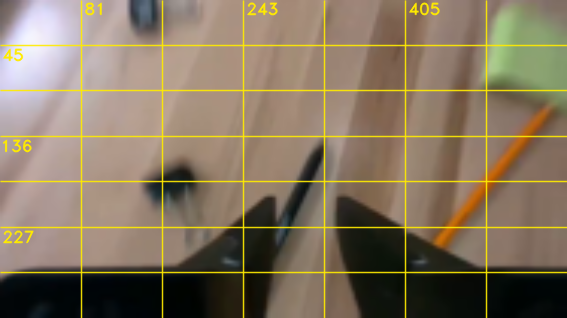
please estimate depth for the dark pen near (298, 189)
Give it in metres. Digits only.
0.205
